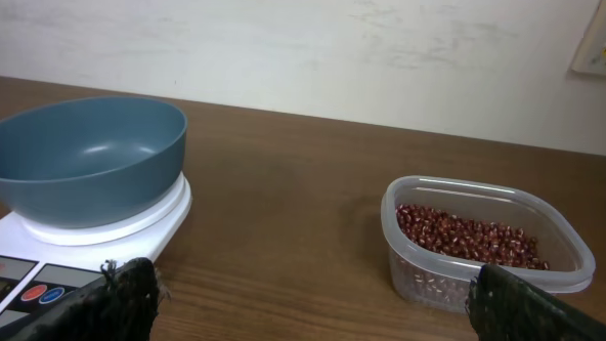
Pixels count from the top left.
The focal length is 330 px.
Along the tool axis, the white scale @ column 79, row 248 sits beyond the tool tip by 15 centimetres.
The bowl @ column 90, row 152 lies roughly 37 centimetres from the fingertips.
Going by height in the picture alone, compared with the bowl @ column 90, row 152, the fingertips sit lower.
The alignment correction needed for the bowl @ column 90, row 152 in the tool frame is 25 centimetres left and 8 centimetres down.
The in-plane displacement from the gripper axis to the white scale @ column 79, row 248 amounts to 21 centimetres left and 12 centimetres down.
